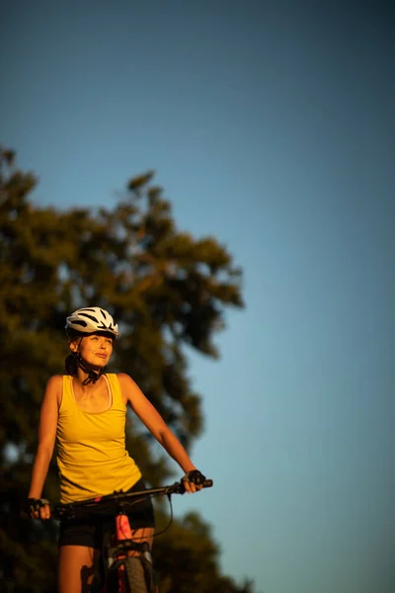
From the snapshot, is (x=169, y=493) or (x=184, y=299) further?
(x=184, y=299)

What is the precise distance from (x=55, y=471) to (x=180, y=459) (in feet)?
117

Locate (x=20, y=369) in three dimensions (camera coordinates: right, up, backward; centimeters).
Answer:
(-452, -185, -5059)

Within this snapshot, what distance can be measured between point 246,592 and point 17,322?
10.9 metres

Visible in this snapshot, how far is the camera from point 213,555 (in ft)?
176

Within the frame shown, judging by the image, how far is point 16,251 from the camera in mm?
57562

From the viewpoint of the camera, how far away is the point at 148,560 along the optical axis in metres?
11.8

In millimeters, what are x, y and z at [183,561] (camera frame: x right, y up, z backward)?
(-377, -6980, -52219)

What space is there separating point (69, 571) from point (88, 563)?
190 millimetres

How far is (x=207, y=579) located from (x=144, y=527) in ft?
135

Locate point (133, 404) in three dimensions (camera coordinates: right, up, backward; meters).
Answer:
(-0.41, -0.70, -12.80)

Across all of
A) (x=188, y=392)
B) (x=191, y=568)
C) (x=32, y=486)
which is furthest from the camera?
(x=188, y=392)

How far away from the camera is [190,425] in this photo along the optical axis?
203ft

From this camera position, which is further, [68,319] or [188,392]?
[188,392]

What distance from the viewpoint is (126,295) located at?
60687 mm

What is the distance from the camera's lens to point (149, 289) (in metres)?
62.8

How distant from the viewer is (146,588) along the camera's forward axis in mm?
11492

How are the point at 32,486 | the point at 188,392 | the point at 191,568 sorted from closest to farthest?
1. the point at 32,486
2. the point at 191,568
3. the point at 188,392

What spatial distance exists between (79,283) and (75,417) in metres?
48.7

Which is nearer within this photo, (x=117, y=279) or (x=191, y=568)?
(x=191, y=568)

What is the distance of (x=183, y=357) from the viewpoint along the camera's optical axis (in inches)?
2463

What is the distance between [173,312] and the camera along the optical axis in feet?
210

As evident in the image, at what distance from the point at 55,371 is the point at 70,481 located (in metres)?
37.4
